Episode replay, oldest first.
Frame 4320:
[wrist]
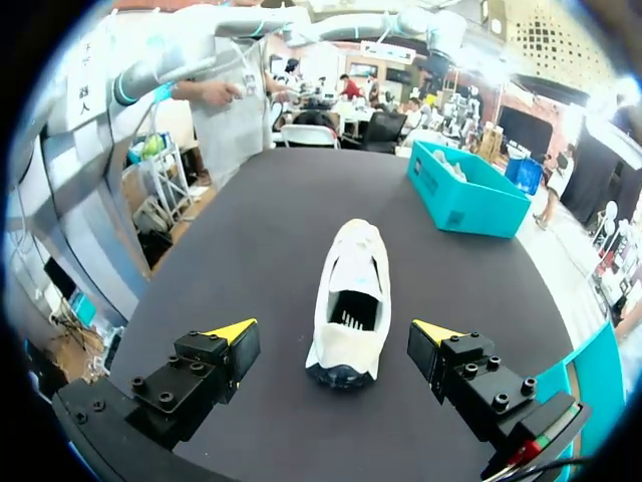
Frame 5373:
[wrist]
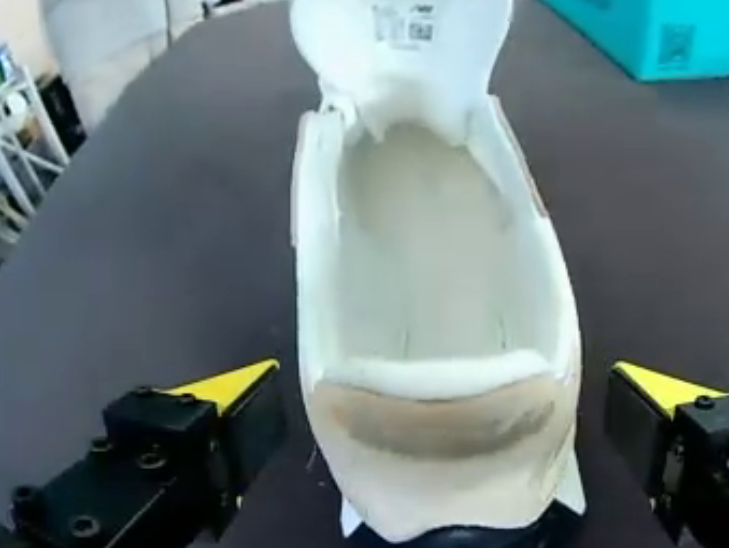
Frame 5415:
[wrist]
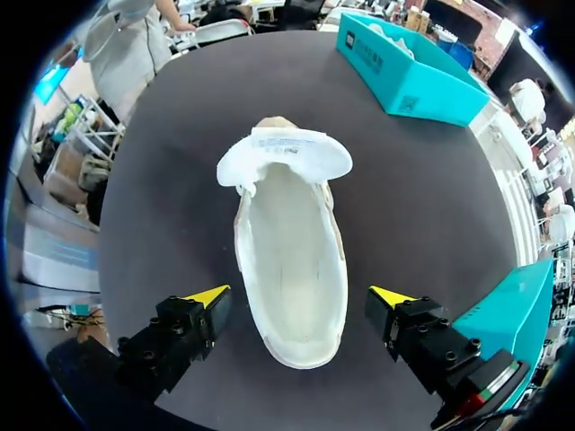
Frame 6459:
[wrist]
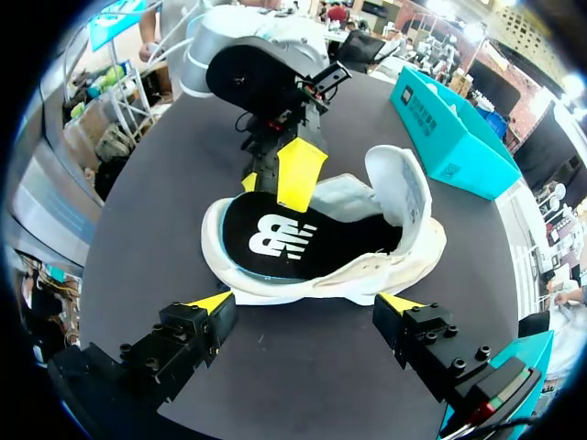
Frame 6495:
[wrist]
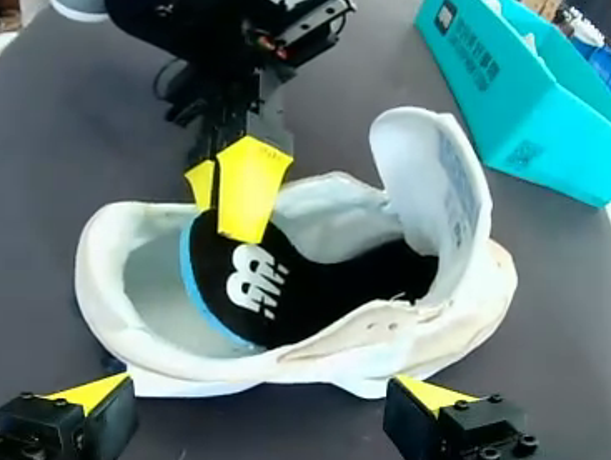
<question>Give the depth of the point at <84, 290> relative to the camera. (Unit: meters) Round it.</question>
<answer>0.1 meters</answer>
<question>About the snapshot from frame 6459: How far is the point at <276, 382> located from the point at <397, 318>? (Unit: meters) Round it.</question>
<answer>0.2 meters</answer>
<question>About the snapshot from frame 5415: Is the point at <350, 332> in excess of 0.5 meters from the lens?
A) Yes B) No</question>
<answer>B</answer>
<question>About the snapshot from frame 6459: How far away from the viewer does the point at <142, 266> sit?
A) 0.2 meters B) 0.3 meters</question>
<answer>A</answer>
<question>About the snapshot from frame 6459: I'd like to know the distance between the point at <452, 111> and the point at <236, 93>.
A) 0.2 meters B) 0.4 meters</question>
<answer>B</answer>
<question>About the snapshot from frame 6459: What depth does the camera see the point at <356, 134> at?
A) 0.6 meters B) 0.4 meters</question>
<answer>B</answer>
